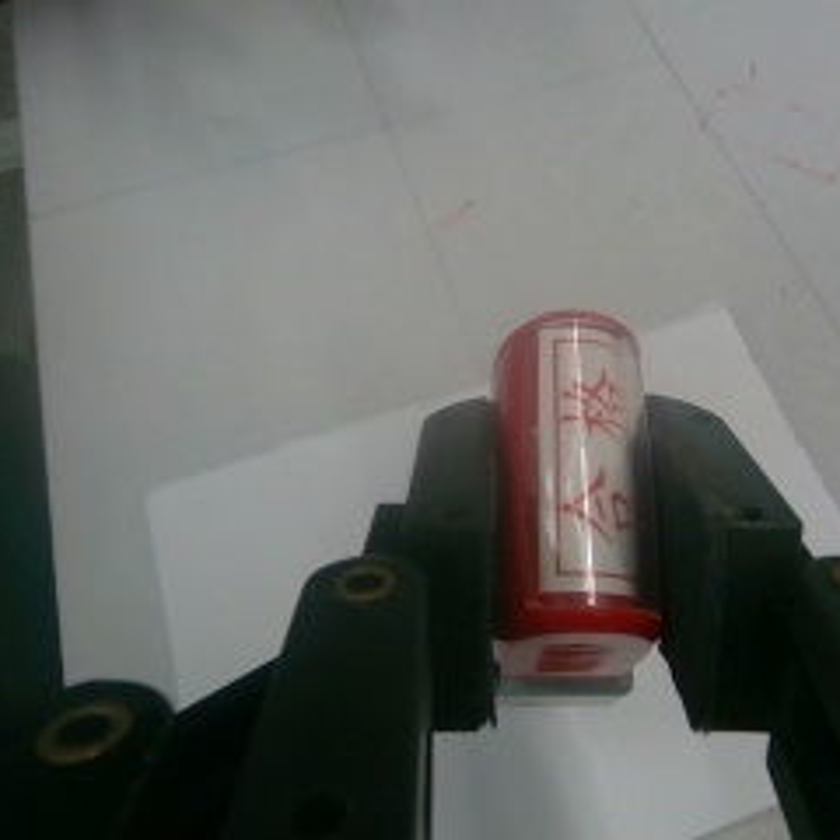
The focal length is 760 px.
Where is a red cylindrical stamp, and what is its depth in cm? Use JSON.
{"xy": [575, 610], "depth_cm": 8.4}
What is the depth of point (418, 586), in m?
0.070
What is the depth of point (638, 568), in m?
0.088
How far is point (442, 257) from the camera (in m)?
0.209
